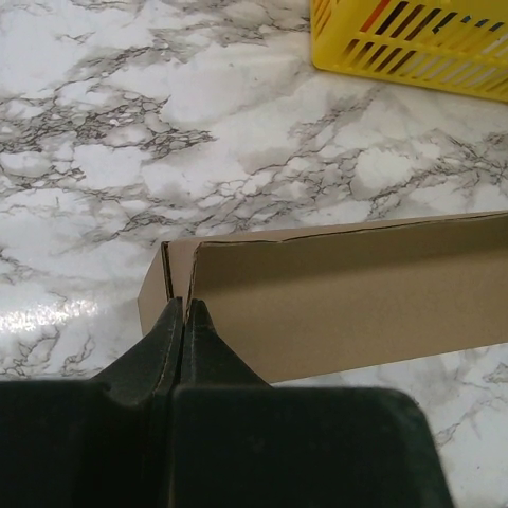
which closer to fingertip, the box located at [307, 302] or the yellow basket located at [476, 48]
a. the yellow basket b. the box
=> b
